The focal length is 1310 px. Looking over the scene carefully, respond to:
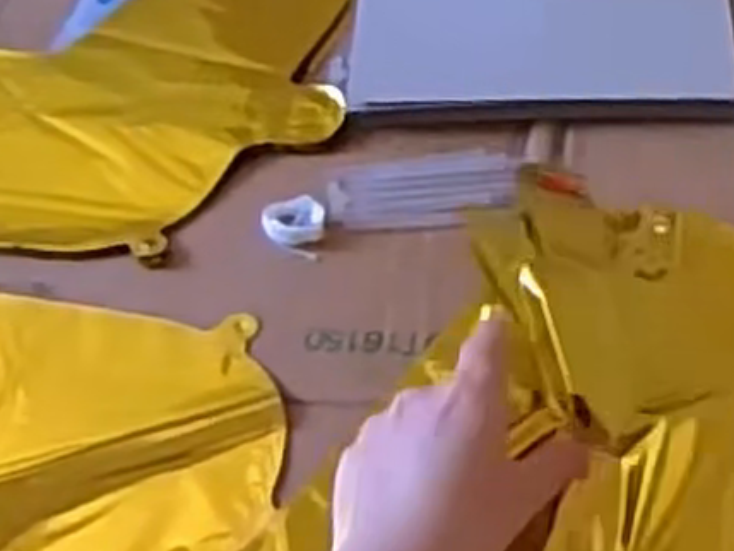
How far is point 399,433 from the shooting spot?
482 mm

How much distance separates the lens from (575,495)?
52.5 centimetres

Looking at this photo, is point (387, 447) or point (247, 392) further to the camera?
point (247, 392)

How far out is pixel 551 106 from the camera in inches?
26.41

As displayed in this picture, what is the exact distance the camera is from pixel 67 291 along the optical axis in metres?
0.632

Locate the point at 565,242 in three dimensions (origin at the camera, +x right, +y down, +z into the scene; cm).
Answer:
(9.1, -1.5, 59.4)

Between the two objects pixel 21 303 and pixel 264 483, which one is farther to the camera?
pixel 21 303

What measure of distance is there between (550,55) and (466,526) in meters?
0.276

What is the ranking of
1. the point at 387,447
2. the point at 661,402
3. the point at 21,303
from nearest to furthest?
1. the point at 387,447
2. the point at 661,402
3. the point at 21,303

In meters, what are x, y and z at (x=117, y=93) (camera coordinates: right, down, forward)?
(-0.126, -0.094, 0.695)

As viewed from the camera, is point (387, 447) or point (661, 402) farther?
point (661, 402)

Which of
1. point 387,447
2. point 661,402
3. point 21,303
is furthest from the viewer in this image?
point 21,303

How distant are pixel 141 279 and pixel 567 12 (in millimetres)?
246

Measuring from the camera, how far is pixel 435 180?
64.3 cm

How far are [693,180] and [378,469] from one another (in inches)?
9.59

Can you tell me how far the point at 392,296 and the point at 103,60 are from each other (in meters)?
0.224

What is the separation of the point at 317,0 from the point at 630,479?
33.9cm

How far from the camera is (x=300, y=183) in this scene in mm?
648

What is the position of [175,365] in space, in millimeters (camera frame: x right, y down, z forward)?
(-83, 40, 592)

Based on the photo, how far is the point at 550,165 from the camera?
0.642m

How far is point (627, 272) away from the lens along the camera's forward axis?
583 millimetres

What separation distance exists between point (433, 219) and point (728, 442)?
18.0 cm

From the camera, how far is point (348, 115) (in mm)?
672
